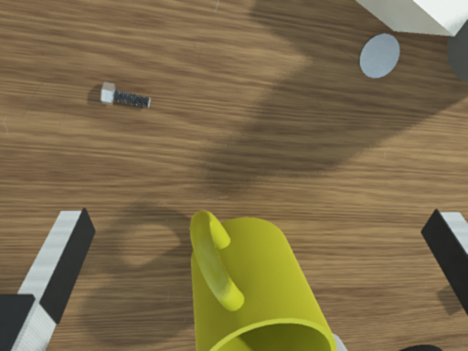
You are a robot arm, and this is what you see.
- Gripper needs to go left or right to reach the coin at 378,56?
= right
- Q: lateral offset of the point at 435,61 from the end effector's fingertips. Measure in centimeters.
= 10.7 right
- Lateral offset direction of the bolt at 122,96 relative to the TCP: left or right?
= left
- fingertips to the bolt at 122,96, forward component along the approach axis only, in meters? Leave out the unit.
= 0.078
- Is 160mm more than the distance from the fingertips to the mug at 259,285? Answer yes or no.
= yes
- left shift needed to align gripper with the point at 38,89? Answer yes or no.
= yes
